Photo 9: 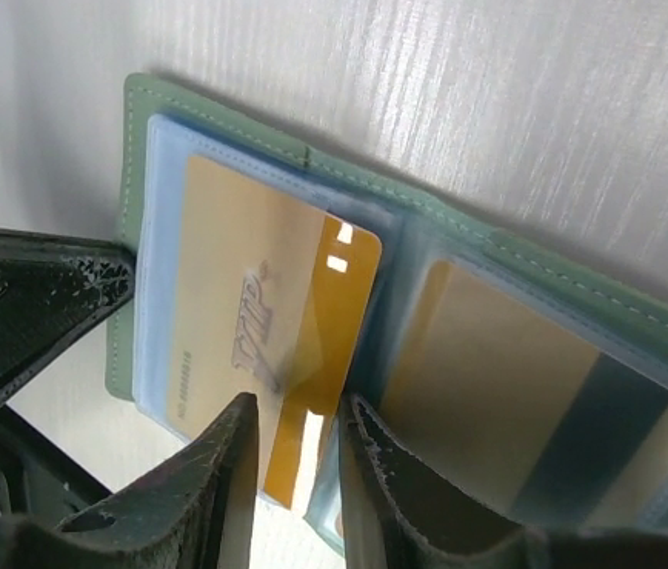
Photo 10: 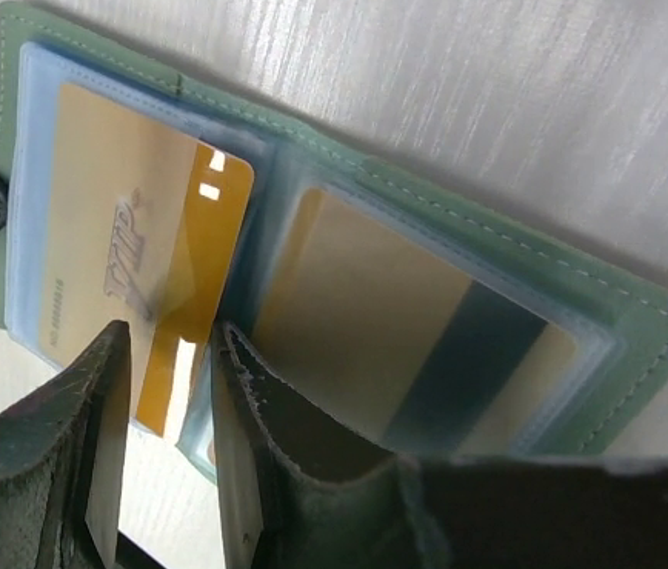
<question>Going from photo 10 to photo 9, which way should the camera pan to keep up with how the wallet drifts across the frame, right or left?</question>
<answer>right</answer>
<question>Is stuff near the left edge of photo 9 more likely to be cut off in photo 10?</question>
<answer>yes</answer>
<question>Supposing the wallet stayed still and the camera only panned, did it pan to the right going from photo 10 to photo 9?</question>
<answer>no</answer>
